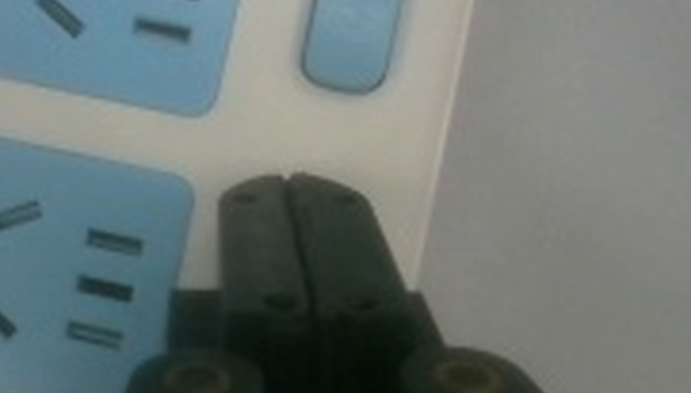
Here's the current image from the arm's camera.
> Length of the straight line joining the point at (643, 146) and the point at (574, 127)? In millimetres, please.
12 mm
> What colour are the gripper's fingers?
The gripper's fingers are black.
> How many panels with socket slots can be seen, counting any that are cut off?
Two panels with socket slots can be seen.
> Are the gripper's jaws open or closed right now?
The gripper is closed.
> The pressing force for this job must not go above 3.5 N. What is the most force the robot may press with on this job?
3.5 N
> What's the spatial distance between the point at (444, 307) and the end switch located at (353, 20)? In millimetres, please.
58 mm
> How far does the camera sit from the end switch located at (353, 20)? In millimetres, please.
106 mm
